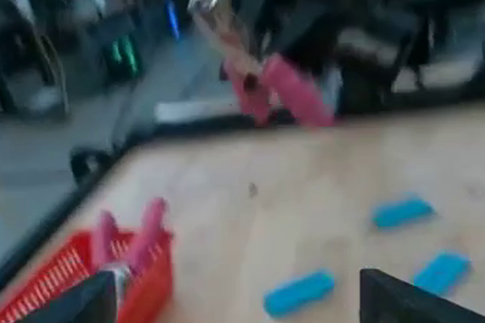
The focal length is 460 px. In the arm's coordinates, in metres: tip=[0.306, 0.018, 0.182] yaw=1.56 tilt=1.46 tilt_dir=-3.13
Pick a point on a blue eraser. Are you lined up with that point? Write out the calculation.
Blue eraser: pixel (307, 290)
Going straight down, the gripper lands: below the picture
Gap right in the picture ~ 0.045 m
Gap up in the picture ~ 0.207 m
Picture right, in the arm's axes = (cos(yaw), sin(yaw)) = (cos(1.56), sin(1.56)) = (0.011, 1.000)
Picture up, in the arm's axes = (-sin(yaw), cos(yaw)) = (-1.000, 0.011)
Move = gap right * picture right + gap up * picture up = 0.045 * (0.011, 1.000) + 0.207 * (-1.000, 0.011) = (-0.207, 0.047) m
Goal = tip + move = (0.306, 0.018) + (-0.207, 0.047) = (0.099, 0.065) m
Distance to move = sqrt((-0.207)**2 + 0.047**2) = 0.212 m
Lined up (within 0.02 m)? 0.212 >= 0.02, so no
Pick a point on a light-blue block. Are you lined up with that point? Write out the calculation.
Light-blue block: pixel (396, 214)
Going straight down, the gripper lands: below the picture
Gap right in the picture ~ 0.145 m
Gap up in the picture ~ 0.288 m
Picture right, in the arm's axes = (cos(yaw), sin(yaw)) = (cos(1.56), sin(1.56)) = (0.011, 1.000)
Picture up, in the arm's axes = (-sin(yaw), cos(yaw)) = (-1.000, 0.011)
Move = gap right * picture right + gap up * picture up = 0.145 * (0.011, 1.000) + 0.288 * (-1.000, 0.011) = (-0.286, 0.148) m
Goal = tip + move = (0.306, 0.018) + (-0.286, 0.148) = (0.020, 0.166) m
Distance to move = sqrt((-0.286)**2 + 0.148**2) = 0.322 m
Lined up (within 0.02 m)? 0.322 >= 0.02, so no
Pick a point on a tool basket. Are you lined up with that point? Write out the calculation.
Tool basket: pixel (67, 269)
Going straight down, the gripper lands: below the picture
Gap right in the picture ~ -0.159 m
Gap up in the picture ~ 0.261 m
Picture right, in the arm's axes = (cos(yaw), sin(yaw)) = (cos(1.56), sin(1.56)) = (0.011, 1.000)
Picture up, in the arm's axes = (-sin(yaw), cos(yaw)) = (-1.000, 0.011)
Move = gap right * picture right + gap up * picture up = -0.159 * (0.011, 1.000) + 0.261 * (-1.000, 0.011) = (-0.263, -0.156) m
Goal = tip + move = (0.306, 0.018) + (-0.263, -0.156) = (0.043, -0.138) m
Distance to move = sqrt((-0.263)**2 + (-0.156)**2) = 0.306 m
Lined up (within 0.02 m)? 0.306 >= 0.02, so no
